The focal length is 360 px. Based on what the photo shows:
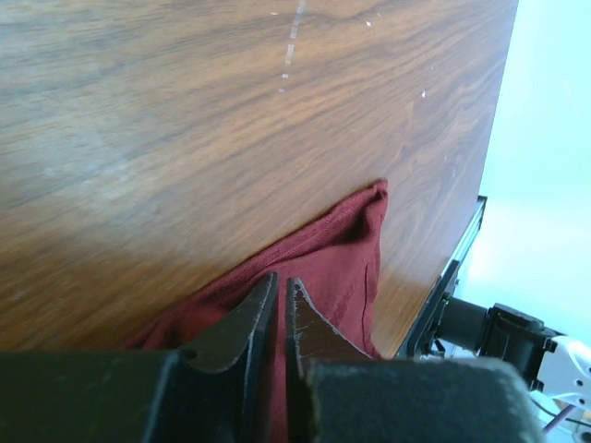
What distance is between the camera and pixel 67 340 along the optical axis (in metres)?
0.089

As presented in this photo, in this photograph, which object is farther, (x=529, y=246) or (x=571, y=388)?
(x=529, y=246)

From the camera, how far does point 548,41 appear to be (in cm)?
53.3

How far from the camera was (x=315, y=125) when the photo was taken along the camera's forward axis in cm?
15.5

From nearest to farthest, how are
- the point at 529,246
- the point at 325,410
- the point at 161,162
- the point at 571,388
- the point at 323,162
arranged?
the point at 325,410 < the point at 161,162 < the point at 323,162 < the point at 571,388 < the point at 529,246

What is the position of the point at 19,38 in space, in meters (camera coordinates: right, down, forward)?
(-0.053, -0.035, 0.067)

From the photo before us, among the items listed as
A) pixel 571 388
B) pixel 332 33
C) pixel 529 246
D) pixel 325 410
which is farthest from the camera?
pixel 529 246

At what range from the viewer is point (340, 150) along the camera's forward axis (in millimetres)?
179

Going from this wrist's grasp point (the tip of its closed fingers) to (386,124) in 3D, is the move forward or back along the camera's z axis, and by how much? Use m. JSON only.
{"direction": "forward", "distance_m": 0.070}

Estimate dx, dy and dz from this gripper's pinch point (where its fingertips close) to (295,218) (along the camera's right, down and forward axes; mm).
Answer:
(6, -27, 13)

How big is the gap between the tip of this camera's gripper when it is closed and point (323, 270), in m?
0.046

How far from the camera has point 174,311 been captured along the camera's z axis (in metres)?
0.115

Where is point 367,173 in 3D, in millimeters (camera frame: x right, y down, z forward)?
(39, -30, 213)

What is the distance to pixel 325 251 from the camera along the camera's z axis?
186 mm

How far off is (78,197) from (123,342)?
0.045 meters

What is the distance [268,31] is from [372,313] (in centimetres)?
21.9

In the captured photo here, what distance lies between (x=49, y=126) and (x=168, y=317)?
0.064 metres

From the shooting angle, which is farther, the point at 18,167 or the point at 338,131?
the point at 338,131

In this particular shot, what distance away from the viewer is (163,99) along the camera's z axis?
0.094 meters

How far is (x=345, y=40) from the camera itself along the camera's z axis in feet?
0.517

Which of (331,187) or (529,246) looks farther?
(529,246)

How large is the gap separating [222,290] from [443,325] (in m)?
0.440

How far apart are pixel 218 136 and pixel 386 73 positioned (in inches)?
5.05

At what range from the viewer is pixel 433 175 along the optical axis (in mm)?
343

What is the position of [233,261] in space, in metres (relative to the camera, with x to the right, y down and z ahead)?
(-0.025, 0.014, 0.134)

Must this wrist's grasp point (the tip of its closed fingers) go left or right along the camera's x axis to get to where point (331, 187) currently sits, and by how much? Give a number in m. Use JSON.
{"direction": "right", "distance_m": 0.023}

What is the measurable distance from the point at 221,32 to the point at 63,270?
0.251ft
